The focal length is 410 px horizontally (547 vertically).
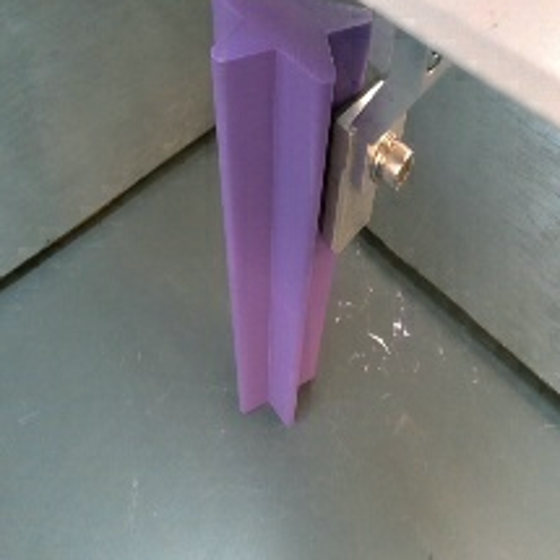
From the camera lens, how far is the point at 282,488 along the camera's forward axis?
19.5 cm

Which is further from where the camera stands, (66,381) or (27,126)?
(27,126)

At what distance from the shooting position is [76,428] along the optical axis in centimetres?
20.8

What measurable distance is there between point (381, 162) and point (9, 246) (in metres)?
0.235

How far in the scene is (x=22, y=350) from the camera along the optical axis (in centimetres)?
23.0

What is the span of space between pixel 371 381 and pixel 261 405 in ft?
0.196

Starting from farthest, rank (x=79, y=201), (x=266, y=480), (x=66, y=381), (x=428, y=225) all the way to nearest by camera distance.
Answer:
1. (x=79, y=201)
2. (x=428, y=225)
3. (x=66, y=381)
4. (x=266, y=480)

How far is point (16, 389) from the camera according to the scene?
218mm

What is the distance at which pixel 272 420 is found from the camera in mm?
211

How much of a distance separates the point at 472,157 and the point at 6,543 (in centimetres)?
27.6

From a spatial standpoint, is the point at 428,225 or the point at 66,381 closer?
the point at 66,381

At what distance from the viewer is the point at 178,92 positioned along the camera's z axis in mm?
297

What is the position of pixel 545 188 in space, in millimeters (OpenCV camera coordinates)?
(140, -36, 212)

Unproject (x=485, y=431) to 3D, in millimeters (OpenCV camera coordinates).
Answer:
(106, 58, 209)

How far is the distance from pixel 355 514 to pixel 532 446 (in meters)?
0.096

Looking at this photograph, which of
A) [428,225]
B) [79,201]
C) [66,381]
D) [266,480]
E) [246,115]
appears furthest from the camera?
[79,201]

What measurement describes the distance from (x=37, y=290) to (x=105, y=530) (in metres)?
0.124

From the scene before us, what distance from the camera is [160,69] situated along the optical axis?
0.289m

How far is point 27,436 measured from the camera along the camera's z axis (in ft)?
0.676

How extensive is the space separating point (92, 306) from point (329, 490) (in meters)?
0.158

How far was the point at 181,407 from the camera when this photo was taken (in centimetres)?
21.4

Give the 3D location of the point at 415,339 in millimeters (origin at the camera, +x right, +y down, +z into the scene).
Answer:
(78, 26, 234)

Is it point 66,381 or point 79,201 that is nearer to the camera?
point 66,381
